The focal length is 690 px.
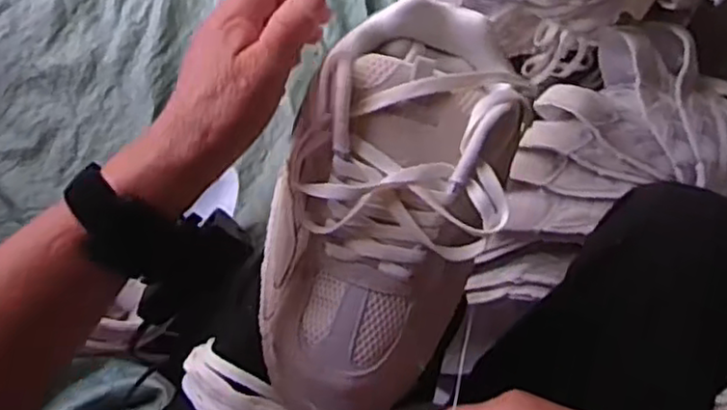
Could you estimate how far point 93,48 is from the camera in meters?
0.92

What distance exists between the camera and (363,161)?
37.4 cm

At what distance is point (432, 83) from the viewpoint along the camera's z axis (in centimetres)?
36.9

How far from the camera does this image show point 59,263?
0.33m

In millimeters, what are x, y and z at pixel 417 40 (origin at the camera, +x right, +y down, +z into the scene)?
(33, -98, 409)

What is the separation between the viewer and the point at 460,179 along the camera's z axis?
1.211 feet

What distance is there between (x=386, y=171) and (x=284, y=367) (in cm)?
13.4

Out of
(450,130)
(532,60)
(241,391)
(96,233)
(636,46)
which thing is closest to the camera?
(96,233)

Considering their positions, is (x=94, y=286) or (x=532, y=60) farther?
(x=532, y=60)

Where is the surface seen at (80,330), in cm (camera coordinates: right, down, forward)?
(-14.3, 6.4, 35.2)

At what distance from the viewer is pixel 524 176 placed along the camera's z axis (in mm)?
729

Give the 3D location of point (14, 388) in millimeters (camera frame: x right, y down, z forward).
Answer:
(-165, 87, 329)

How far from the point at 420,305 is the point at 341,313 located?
0.05m

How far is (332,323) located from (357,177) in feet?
0.28

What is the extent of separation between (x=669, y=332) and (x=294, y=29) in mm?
321

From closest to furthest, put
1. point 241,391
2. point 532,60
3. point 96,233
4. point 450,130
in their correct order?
point 96,233 → point 450,130 → point 241,391 → point 532,60

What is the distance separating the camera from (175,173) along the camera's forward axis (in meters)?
0.34

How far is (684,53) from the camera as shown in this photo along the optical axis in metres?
0.75

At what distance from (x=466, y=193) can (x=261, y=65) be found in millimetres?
127

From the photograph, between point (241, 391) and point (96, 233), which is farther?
point (241, 391)

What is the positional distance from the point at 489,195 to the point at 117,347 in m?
0.53

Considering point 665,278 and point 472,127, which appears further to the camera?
point 665,278

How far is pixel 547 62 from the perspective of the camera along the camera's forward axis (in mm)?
865
